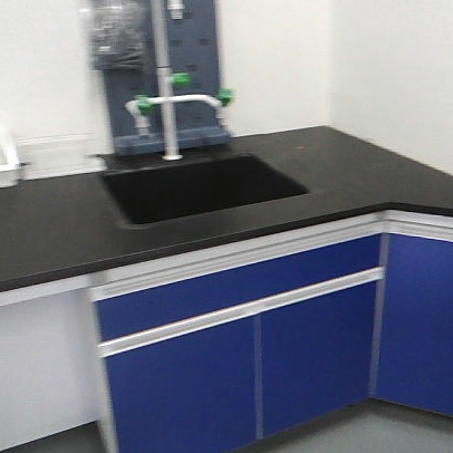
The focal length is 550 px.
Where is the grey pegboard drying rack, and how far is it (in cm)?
(195, 50), 176.5 cm
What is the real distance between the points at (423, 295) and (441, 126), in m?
0.498
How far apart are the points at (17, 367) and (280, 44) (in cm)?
134.6
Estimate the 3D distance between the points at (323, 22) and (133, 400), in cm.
142.5
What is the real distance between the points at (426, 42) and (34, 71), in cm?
116.2
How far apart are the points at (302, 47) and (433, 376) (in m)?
1.202
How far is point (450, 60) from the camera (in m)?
1.534
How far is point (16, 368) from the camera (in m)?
1.553
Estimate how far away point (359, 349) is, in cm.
163.6
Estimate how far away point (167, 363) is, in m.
1.333
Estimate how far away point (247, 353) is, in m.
1.446
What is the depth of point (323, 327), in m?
1.523
